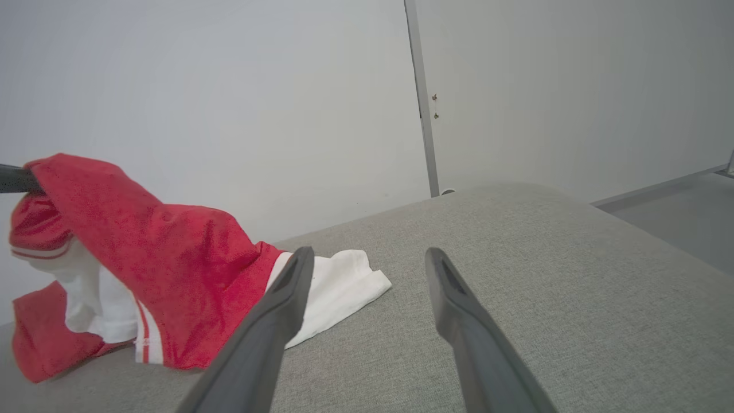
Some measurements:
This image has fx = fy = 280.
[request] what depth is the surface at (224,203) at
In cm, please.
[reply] 55.6 centimetres
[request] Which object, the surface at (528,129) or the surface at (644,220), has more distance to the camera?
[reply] the surface at (644,220)
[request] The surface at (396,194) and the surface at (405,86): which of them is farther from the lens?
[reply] the surface at (396,194)
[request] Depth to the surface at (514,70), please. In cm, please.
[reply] 56.9 centimetres
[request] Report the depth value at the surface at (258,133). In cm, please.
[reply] 51.4 centimetres
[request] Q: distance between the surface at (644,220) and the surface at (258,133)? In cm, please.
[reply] 102.4 centimetres
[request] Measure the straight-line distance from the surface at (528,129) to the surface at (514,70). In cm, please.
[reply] 13.4 centimetres
